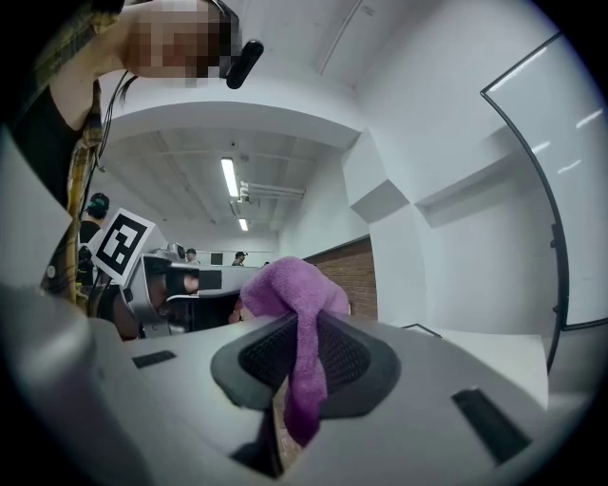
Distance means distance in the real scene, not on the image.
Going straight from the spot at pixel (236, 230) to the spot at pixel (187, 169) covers 3.20 m.
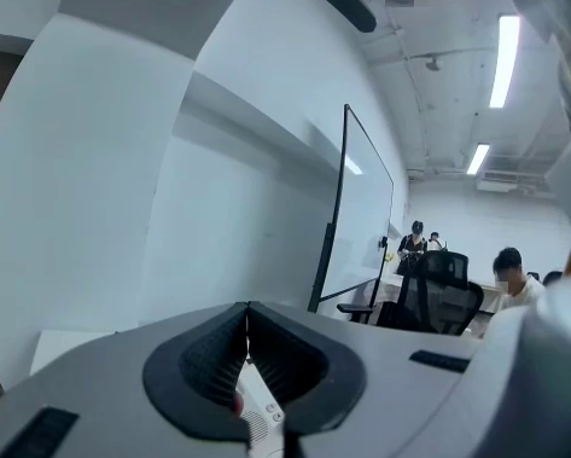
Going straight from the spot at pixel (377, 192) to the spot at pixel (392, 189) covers 0.61 m.
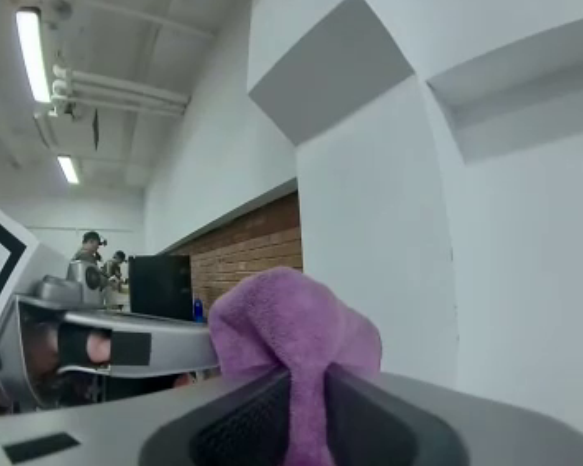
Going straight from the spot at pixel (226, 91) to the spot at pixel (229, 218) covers 0.80 m.
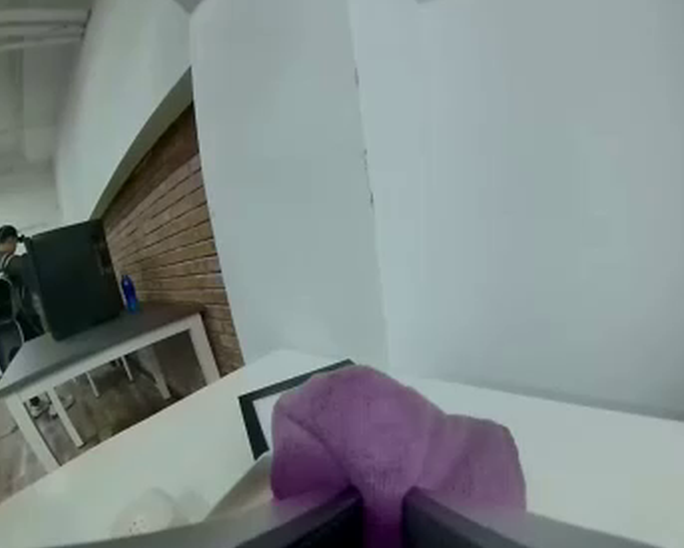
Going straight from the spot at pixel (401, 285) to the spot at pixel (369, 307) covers 0.05 m.
